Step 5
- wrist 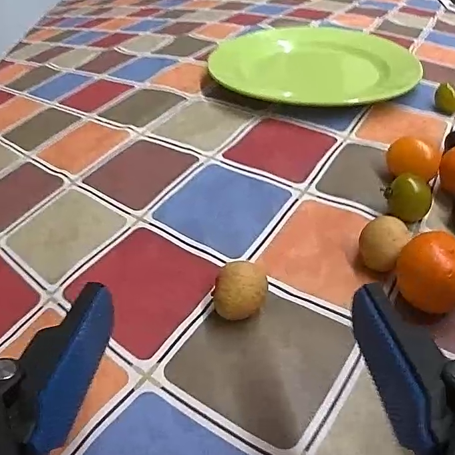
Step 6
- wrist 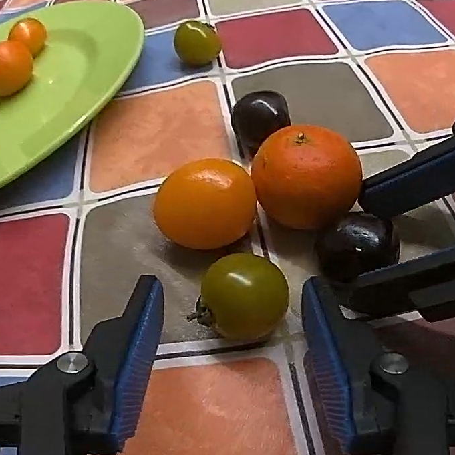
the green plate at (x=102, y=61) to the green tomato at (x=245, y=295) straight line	0.18 metres
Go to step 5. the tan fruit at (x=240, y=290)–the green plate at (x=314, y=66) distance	0.31 metres
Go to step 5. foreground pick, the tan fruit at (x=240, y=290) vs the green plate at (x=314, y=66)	The tan fruit
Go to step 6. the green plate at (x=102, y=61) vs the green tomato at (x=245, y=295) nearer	The green tomato
